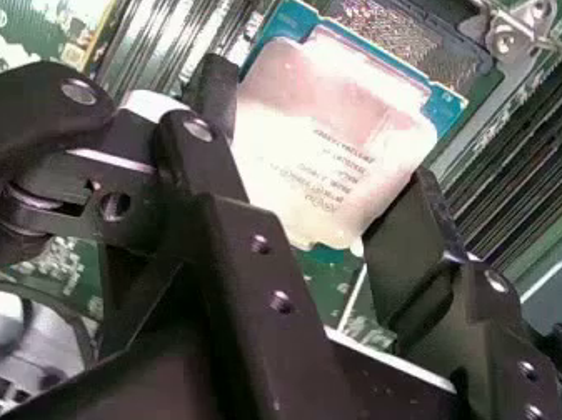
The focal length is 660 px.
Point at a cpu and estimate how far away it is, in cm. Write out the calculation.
Position in the image: (344, 140)
Opposite edges: (238, 85), (402, 184)
Apparent span = sqrt((402 - 238)^2 + (184 - 85)^2) = 192 px
Actual span: about 4.3 cm
Depth = focal length * actual span / apparent span = 660 * 4.3 / 192 = 14.8 cm
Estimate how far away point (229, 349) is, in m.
0.07
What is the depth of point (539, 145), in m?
0.22
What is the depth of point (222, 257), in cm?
8.0
